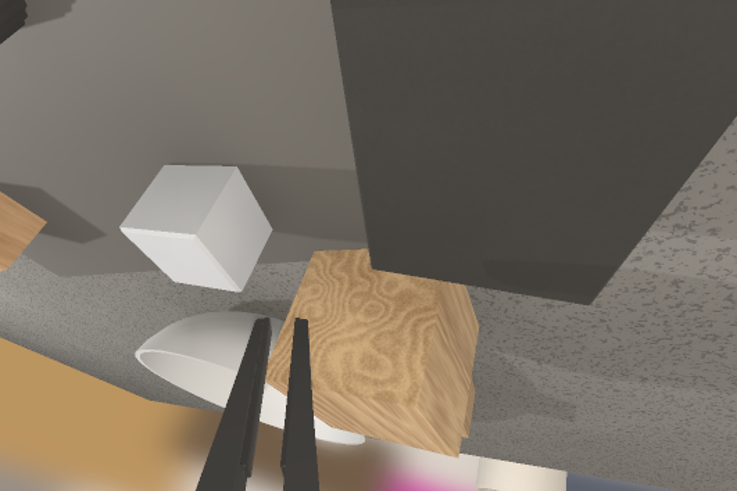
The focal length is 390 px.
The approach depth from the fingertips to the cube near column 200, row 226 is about 33 millimeters.
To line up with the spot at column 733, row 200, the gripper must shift right.
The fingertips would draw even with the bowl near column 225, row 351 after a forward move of 46 millimeters.
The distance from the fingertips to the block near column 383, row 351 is 37 millimeters.
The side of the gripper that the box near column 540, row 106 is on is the right.
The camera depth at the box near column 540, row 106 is 60 millimeters.
